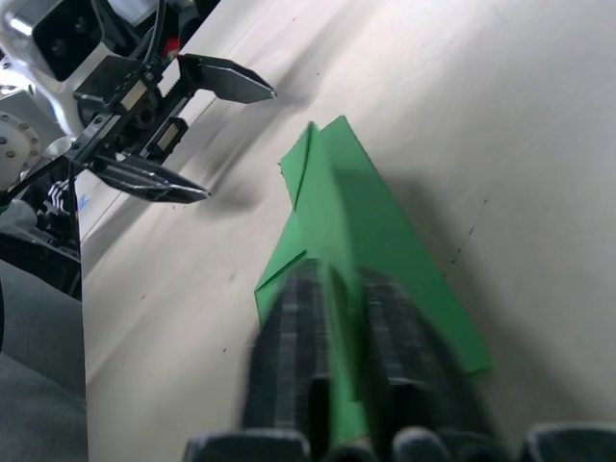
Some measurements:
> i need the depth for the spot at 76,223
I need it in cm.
40.0 cm
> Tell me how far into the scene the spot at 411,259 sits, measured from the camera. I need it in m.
0.114 m
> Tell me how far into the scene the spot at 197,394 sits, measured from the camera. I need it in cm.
15.6 cm
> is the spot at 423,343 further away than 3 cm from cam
yes
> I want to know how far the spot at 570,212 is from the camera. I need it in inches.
3.8 in
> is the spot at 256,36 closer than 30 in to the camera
yes
